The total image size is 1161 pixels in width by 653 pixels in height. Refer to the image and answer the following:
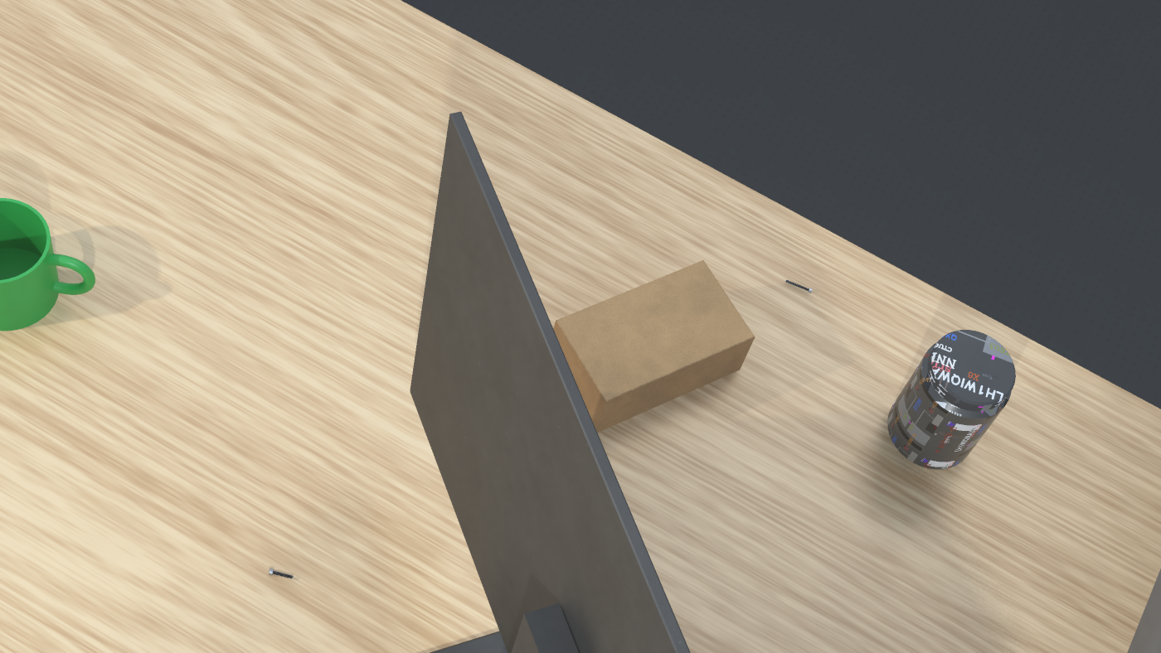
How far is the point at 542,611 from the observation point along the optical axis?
1.18 m

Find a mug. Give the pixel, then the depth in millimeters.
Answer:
(40, 281), 1501 millimeters

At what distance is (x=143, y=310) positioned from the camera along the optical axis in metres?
1.56

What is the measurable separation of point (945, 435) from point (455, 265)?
1.744ft

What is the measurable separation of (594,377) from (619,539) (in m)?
0.51

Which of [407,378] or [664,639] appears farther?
[407,378]

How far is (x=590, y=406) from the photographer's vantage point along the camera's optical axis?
5.097 ft

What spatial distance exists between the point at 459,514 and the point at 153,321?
35.7cm

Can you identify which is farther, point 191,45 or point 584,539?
point 191,45

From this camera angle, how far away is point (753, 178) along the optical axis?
2777mm

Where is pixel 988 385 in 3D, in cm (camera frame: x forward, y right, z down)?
(150.8, 34.8, 5.1)

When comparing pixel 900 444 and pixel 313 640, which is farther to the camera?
pixel 900 444

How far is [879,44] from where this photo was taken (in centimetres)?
296.2

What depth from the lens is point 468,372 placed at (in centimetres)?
126.6

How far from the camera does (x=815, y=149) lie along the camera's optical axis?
2.83 meters

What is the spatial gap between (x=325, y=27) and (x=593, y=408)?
50.0cm

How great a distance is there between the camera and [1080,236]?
2.82 meters

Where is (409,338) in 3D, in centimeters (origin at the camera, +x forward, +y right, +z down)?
(159.0, -15.4, 1.1)
